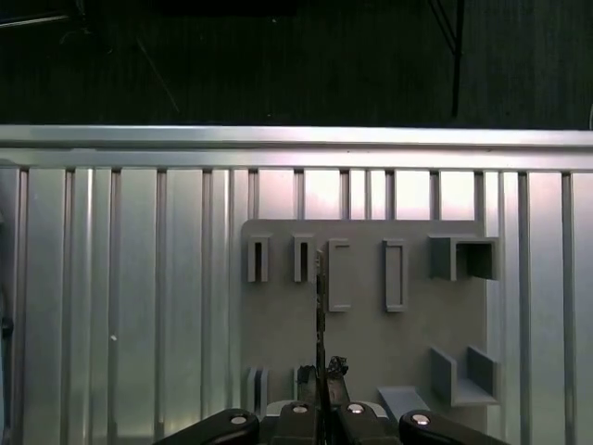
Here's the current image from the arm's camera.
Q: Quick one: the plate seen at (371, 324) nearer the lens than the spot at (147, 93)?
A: Yes.
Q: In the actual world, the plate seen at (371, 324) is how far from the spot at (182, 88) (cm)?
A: About 104.4 cm, straight-line.
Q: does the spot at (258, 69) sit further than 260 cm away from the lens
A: No.
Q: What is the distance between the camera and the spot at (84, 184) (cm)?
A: Estimated at 31.2 cm.
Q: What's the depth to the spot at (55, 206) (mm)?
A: It's 309 mm away.
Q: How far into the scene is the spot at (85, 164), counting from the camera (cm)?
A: That's 31.2 cm.
